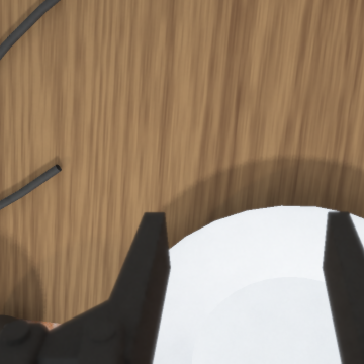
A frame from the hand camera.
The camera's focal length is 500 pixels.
Q: Tell me the distance from the viewpoint to pixel <136, 10>.
A: 24.0 centimetres.
Q: Depth estimate for pixel <227, 180>, please.
A: 24.8 centimetres.
Q: Where along the depth axis is pixel <260, 251>, counting from the camera?
A: 24.1 centimetres.
Q: From the viewpoint of this shot, is pixel <95, 71> under 30 centimetres away? True or false?
A: True.
Q: Pixel <257, 260> is how far from pixel <305, 65>?
A: 9.5 centimetres.
Q: Please determine how far apart pixel <260, 251> and pixel <76, 96> are.
A: 11.7 centimetres.
Q: What's the camera's distance to pixel <257, 260>?
A: 24.4 centimetres.
Q: pixel <305, 65> further than 40 centimetres from cam
True or false?
A: False.
